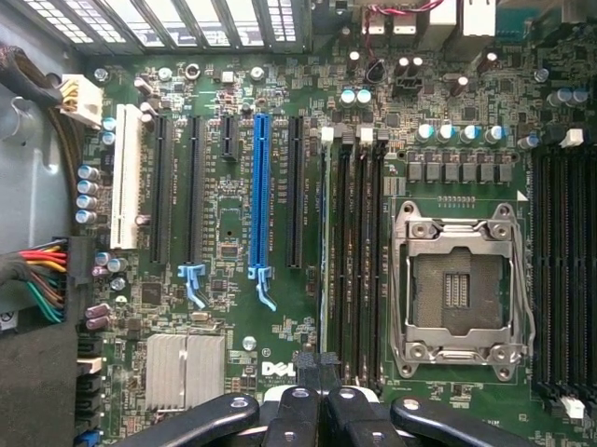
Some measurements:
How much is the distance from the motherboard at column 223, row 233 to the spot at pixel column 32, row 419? The motherboard at column 223, row 233 and the spot at pixel column 32, row 419 sit about 130 mm from each other.
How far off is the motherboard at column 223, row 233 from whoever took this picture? Looking through the camera, the motherboard at column 223, row 233 is about 226 mm away.
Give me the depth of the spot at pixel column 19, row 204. From where the picture was taken, the spot at pixel column 19, row 204 is about 195 mm away.
